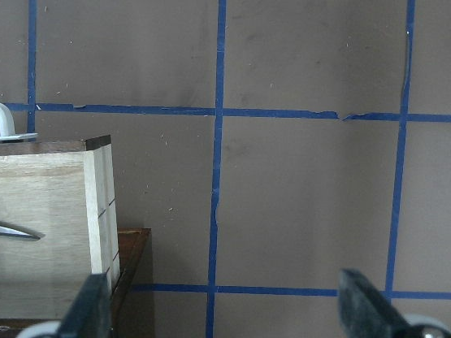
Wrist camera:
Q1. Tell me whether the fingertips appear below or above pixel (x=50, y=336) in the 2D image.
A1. above

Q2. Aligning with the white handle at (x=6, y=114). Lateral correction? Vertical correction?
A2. 9.2 in left and 2.4 in up

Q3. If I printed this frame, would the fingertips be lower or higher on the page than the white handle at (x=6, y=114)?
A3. lower

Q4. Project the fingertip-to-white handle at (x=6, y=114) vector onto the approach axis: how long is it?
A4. approx. 11.4 in

